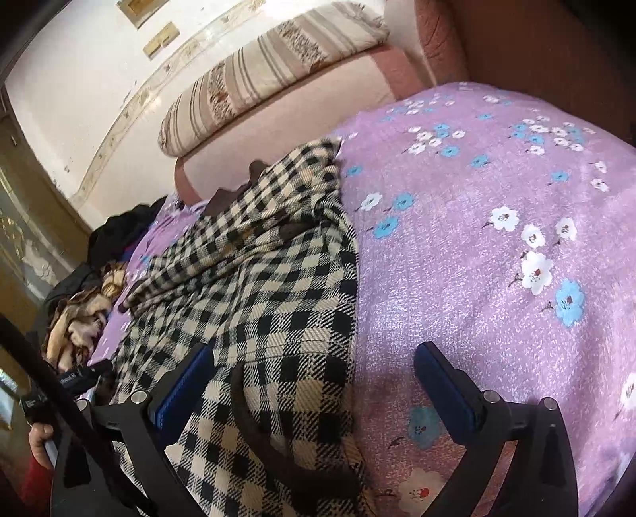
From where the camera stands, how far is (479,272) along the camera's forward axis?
0.115 m

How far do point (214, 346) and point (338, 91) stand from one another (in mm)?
614

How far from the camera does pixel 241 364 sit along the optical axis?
15.3 cm

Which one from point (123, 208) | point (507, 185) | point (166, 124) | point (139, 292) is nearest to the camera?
point (507, 185)

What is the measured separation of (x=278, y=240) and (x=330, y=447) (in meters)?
0.198

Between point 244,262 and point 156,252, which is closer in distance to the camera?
point 244,262

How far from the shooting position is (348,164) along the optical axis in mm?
314

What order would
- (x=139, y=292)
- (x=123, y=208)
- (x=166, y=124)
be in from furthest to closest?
(x=123, y=208), (x=166, y=124), (x=139, y=292)

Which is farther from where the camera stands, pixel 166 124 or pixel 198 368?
pixel 166 124

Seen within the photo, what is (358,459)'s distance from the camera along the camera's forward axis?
8.6cm

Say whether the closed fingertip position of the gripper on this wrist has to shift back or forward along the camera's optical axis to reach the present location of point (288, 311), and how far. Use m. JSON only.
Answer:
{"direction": "forward", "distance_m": 0.024}

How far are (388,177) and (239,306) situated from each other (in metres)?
0.199

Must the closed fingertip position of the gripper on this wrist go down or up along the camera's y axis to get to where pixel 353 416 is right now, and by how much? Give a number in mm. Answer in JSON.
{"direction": "down", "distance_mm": 33}

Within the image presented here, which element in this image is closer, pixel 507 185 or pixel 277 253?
pixel 507 185

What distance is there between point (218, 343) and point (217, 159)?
615 millimetres

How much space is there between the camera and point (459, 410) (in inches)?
2.38

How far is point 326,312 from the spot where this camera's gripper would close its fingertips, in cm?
1.9

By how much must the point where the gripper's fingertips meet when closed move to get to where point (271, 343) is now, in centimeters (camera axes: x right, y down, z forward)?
(-2.6, 0.4, 1.2)

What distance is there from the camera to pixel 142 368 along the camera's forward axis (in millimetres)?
181

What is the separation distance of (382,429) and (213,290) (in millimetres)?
226

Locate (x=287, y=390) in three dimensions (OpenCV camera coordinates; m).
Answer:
(-0.013, 0.059, 0.114)

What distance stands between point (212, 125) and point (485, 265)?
70.8 cm

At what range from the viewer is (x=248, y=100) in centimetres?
50.4

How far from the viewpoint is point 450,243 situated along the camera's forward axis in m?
0.142

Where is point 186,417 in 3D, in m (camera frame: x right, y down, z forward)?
(-0.047, 0.053, 0.070)

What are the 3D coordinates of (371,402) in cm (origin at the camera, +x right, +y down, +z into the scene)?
(2.8, 6.2, 10.6)

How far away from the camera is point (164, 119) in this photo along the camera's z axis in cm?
59.3
